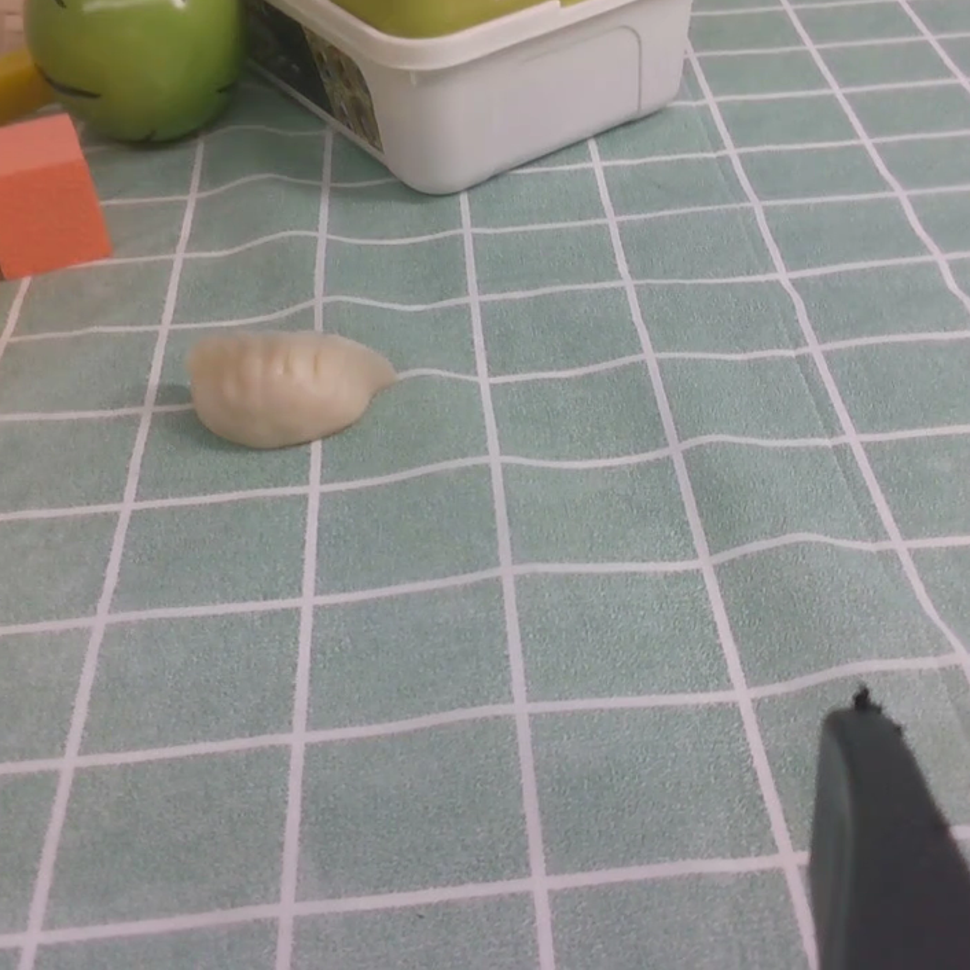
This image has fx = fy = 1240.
width of the pale dumpling @ 286,384 in scene (cm) = 3.0
the pale dumpling @ 286,384 camera distance (cm) = 32.8
the pale dumpling @ 286,384 size along longest axis (cm) = 5.1
